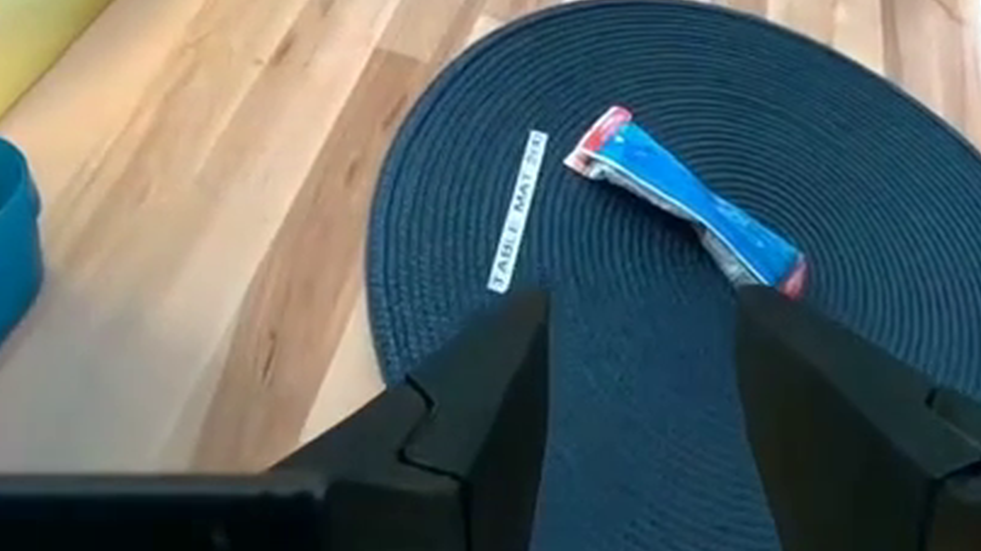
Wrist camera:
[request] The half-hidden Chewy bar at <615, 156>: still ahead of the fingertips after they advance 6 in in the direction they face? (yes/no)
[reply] yes
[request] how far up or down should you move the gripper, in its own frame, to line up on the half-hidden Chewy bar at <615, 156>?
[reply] 2.6 in down
